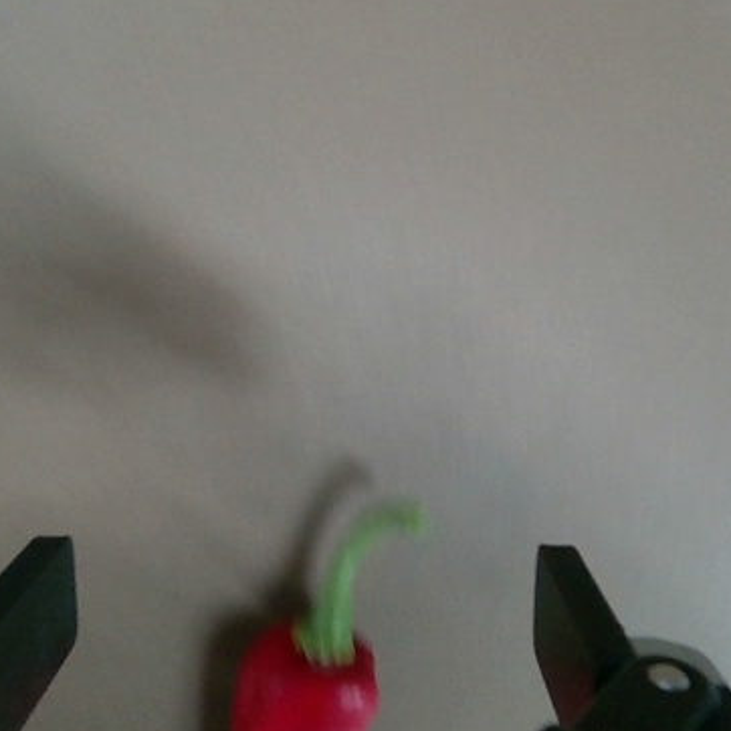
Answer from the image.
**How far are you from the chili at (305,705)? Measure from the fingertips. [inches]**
2.7

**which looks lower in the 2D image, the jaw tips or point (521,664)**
point (521,664)

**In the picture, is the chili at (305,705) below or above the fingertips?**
below

